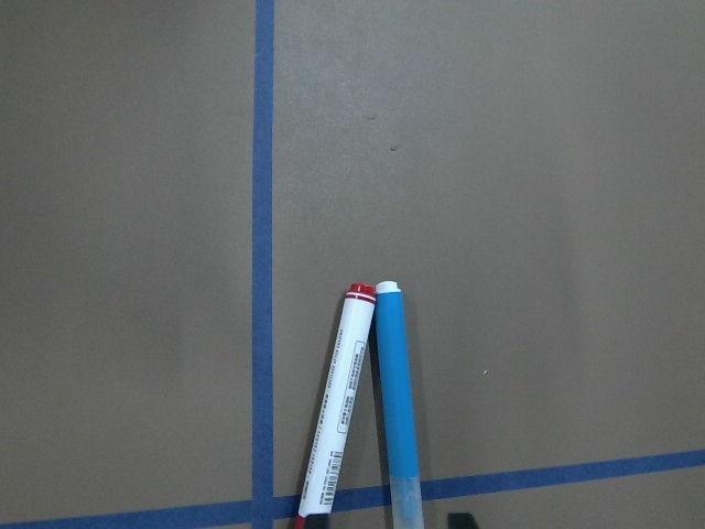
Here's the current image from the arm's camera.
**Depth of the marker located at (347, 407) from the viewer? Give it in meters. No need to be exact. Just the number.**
0.25

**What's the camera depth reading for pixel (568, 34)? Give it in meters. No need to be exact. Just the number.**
0.35

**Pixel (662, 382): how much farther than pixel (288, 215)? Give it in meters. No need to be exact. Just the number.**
0.07

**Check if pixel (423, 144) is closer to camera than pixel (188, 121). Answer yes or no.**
No.

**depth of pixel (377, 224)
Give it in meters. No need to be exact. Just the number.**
0.28

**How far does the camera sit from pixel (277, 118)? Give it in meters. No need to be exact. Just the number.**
0.27

